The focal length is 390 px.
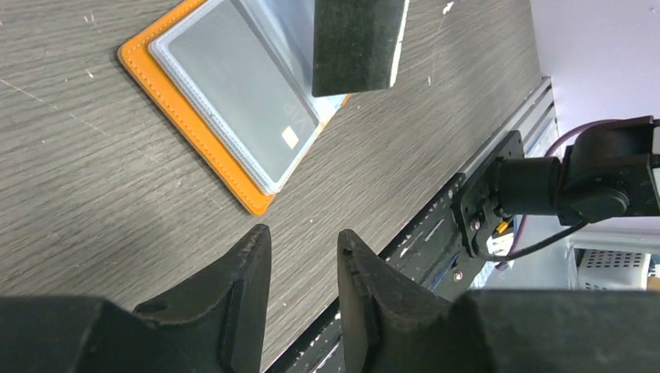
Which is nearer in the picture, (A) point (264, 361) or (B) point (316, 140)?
(A) point (264, 361)

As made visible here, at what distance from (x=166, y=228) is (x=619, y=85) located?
69.2 centimetres

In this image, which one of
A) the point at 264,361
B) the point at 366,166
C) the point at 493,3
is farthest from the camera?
the point at 493,3

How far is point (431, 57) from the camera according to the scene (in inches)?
14.52

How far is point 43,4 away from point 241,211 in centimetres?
12.3

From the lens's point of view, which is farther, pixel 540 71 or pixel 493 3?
pixel 540 71

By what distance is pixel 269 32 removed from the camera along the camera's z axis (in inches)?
8.40

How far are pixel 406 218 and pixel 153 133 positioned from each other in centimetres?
21.8

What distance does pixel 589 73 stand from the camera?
2.055 feet

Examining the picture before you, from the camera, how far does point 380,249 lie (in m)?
0.302

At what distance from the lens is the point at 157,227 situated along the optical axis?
175 millimetres

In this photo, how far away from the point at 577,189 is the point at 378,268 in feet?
1.134

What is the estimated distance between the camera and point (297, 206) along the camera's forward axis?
0.786ft

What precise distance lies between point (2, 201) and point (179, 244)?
7.1 cm

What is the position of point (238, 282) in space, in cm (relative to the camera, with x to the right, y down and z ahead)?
(-2.1, 2.2, 8.9)

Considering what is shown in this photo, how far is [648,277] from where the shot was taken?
2.374 feet

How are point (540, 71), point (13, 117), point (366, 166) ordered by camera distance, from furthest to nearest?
point (540, 71) > point (366, 166) > point (13, 117)

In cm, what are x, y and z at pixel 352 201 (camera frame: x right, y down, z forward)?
(1.6, 1.1, 27.8)

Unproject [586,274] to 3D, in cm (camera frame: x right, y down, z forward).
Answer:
(47.4, 16.3, 74.7)

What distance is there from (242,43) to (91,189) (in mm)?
102

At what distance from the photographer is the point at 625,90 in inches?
24.05

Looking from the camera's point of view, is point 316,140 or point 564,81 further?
point 564,81

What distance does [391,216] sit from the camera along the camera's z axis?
1.031 feet
